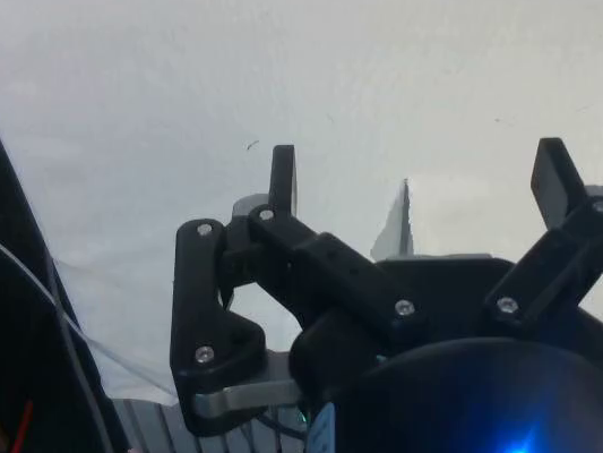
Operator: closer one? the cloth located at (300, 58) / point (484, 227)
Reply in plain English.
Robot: Between the cloth located at (300, 58) and point (484, 227), the one closer to the camera is the cloth located at (300, 58).
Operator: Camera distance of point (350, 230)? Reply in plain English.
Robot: The estimated depth of point (350, 230) from the camera is 727 mm.
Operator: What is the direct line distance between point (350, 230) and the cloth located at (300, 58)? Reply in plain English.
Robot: The direct distance between point (350, 230) and the cloth located at (300, 58) works out to 207 mm.
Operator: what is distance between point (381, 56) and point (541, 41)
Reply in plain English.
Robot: The straight-line distance between point (381, 56) and point (541, 41) is 132 mm.
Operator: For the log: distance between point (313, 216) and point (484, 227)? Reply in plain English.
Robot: Point (484, 227) lies at a distance from point (313, 216) of about 180 mm.
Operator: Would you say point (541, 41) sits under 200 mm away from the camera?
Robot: no
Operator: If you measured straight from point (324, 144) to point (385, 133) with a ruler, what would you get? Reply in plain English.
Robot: Taking depth into account, point (324, 144) and point (385, 133) are 58 mm apart.
